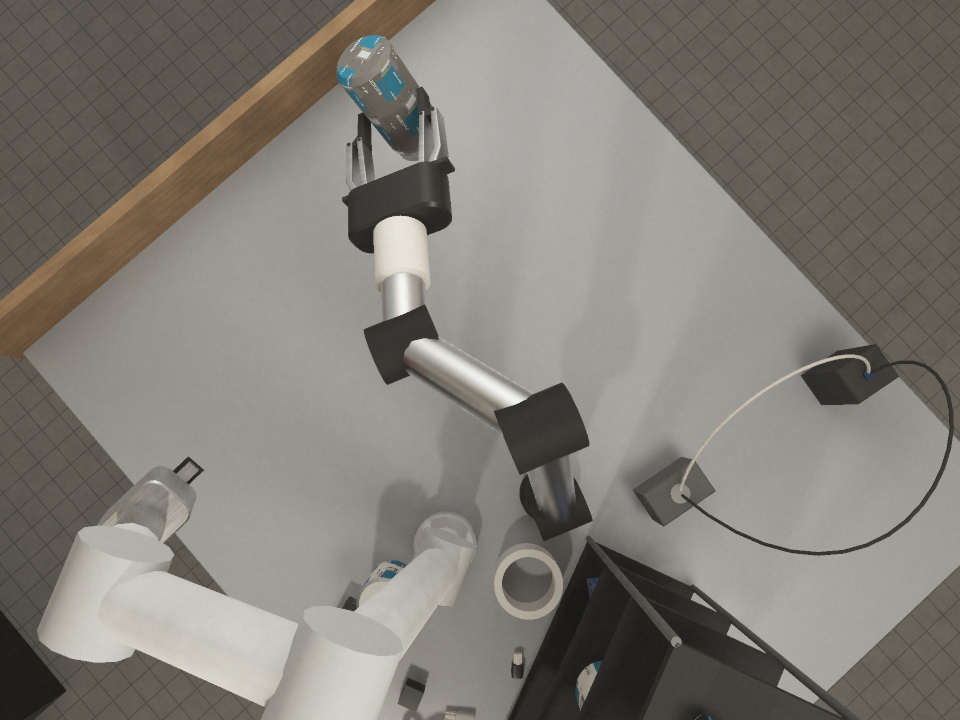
Between the jar @ x=383, y=92 and the block @ x=411, y=694, the nearer to the camera turns out to be the jar.
The plug @ x=458, y=715 and the jar @ x=383, y=92 are 33.5 inches apart.
From the viewpoint of this photo, the surface at x=902, y=120 is 74.0 inches away.
The segment joining the surface at x=90, y=285 and the surface at x=902, y=120 has a length of 76.6 inches.
From where the picture was taken, the surface at x=819, y=514 is about 42.1 inches away.
The distance separating the surface at x=430, y=693 and the block @ x=411, y=694 is roughly 1.5 inches.
In camera coordinates, the plug @ x=458, y=715 has a depth of 40.8 inches.
As the crow flies, the surface at x=845, y=399 to the surface at x=577, y=566 is 17.5 inches.
